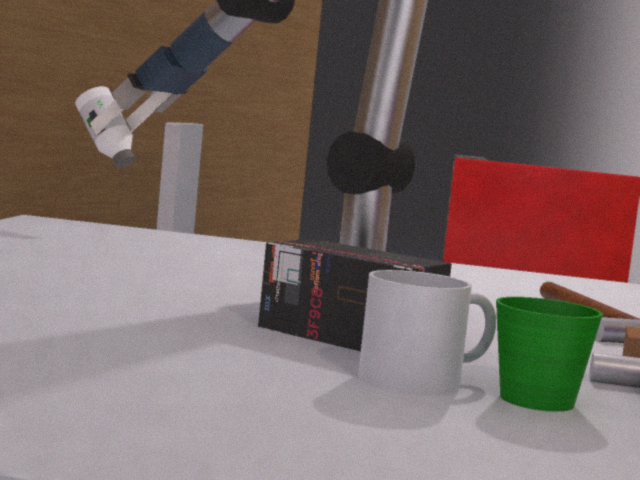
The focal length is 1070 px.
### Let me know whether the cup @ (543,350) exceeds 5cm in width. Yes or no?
Yes.

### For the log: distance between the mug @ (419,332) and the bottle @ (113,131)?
79.7cm.

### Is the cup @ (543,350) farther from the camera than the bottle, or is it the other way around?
The bottle.

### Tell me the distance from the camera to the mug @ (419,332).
86.7cm.

